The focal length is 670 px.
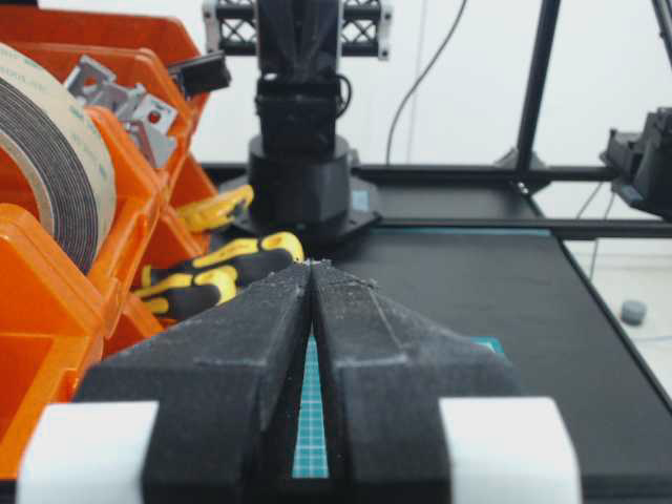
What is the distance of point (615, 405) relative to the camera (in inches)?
21.62

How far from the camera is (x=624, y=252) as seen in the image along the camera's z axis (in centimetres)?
270.0

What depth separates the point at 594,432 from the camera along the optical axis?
52.3cm

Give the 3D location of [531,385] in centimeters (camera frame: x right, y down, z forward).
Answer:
(17.7, 11.8, 56.9)

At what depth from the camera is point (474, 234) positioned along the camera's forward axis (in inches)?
31.96

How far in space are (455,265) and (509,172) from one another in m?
0.332

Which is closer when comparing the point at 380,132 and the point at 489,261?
the point at 489,261

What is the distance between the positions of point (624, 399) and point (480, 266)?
0.231 m

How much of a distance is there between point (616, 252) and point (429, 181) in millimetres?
2004

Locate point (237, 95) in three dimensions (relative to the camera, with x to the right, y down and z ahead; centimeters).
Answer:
(-22.5, -40.0, 174.8)

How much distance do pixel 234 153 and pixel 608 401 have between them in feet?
4.615

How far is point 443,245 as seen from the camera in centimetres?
78.9

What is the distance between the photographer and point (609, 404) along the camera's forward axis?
0.550 meters

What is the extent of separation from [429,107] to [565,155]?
0.480 m

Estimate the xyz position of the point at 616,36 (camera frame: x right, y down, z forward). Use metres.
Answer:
(0.856, -0.618, 1.940)

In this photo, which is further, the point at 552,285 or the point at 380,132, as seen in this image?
the point at 380,132

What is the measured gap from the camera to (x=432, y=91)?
77.14 inches

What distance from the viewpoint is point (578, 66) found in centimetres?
196.3

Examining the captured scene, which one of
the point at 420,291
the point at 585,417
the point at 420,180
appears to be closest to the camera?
the point at 585,417

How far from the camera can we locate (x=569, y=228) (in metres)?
0.861

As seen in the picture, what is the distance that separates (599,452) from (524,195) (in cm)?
49.9

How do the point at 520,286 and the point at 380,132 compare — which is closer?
the point at 520,286

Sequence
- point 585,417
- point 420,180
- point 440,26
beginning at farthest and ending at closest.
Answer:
point 440,26 → point 420,180 → point 585,417
